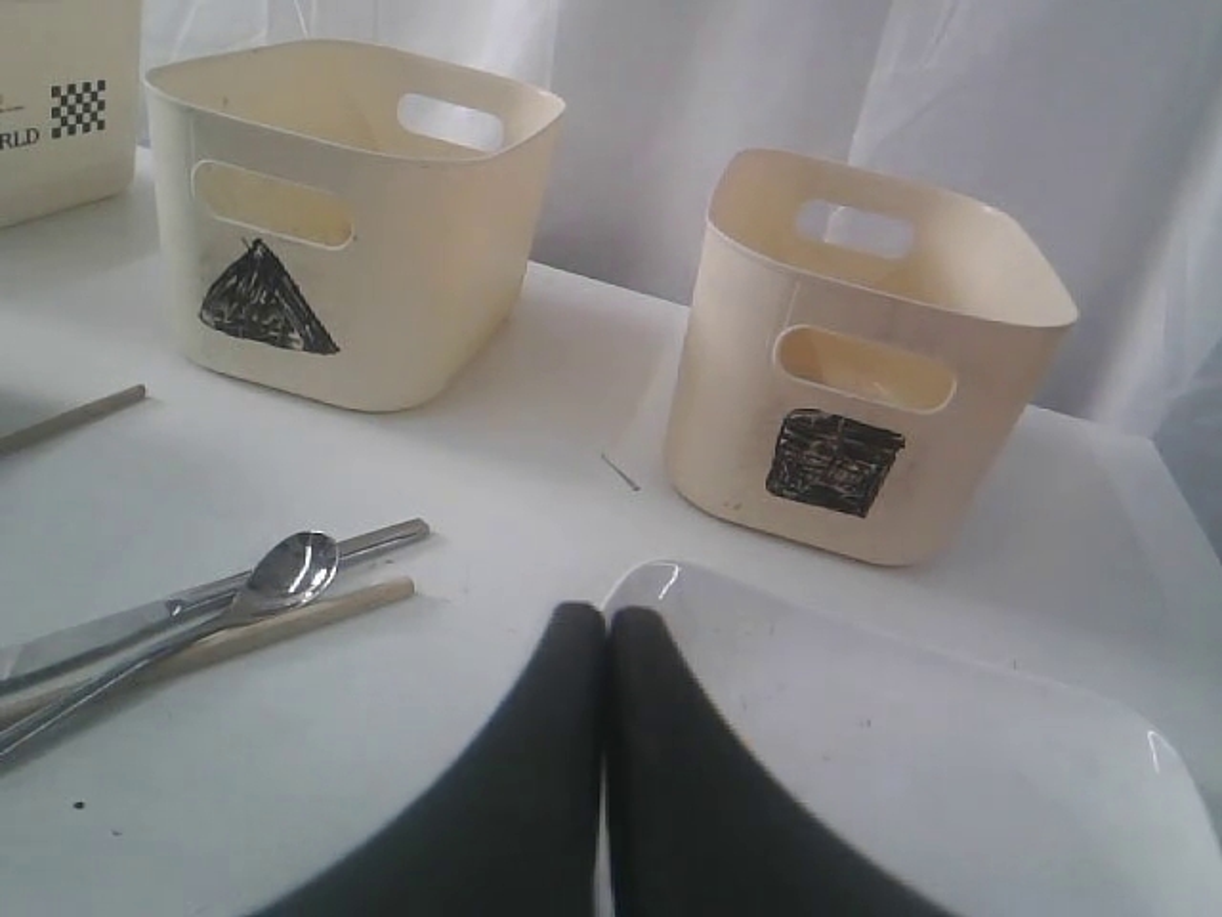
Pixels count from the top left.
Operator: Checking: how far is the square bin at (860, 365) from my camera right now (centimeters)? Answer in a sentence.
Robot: In this image, the depth of the square bin at (860, 365) is roughly 44.7cm.
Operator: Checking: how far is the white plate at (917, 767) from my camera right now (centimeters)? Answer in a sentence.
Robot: In this image, the depth of the white plate at (917, 767) is roughly 37.3cm.
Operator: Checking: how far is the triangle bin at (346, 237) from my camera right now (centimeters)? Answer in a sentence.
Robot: In this image, the depth of the triangle bin at (346, 237) is roughly 47.6cm.
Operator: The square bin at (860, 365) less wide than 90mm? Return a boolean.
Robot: False
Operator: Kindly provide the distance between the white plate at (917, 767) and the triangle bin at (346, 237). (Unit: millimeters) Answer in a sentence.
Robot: The actual distance between the white plate at (917, 767) and the triangle bin at (346, 237) is close to 356mm.
